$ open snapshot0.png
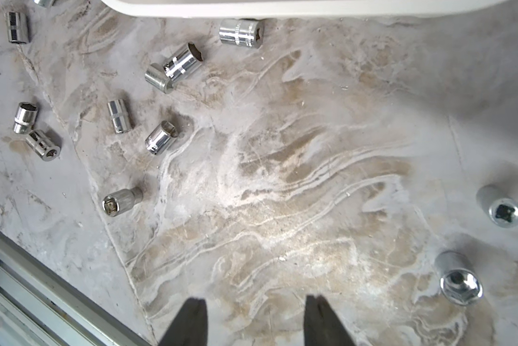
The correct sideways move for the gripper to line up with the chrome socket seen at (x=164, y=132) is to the left.
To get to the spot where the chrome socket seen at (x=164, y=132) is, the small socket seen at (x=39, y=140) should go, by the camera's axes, 5.1 inches to the right, 0.3 inches up and 2.1 inches back.
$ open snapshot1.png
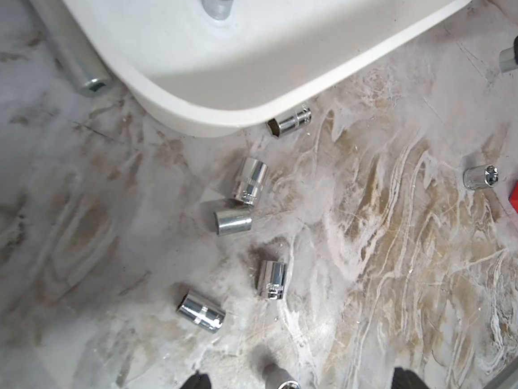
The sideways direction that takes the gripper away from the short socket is right.
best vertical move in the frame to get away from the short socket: down
